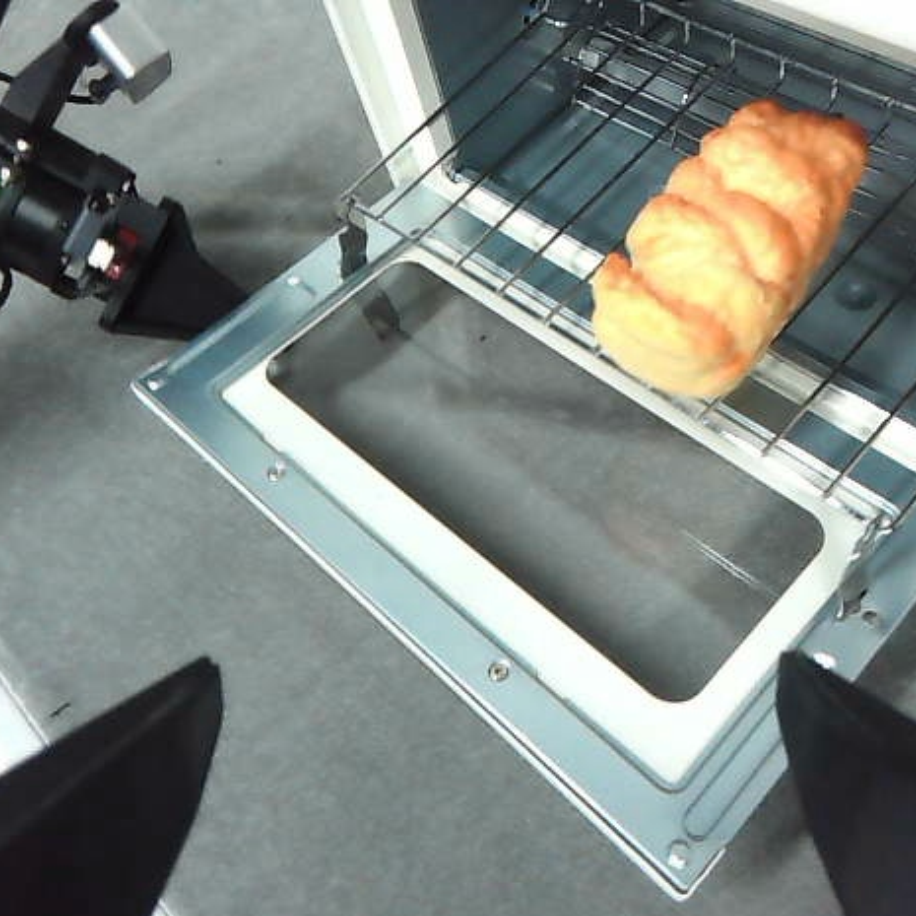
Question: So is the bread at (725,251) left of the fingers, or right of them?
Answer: right

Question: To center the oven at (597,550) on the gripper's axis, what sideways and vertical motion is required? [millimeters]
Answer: 40 millimeters right, 90 millimeters down

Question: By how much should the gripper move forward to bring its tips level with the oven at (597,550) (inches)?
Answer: 8.8 inches

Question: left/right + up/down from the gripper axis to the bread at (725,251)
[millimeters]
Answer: 68 millimeters right, 37 millimeters up

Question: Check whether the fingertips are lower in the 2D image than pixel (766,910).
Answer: no

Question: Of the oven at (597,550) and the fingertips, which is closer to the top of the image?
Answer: the oven at (597,550)

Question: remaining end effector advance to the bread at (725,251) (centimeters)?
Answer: 17.0 centimeters

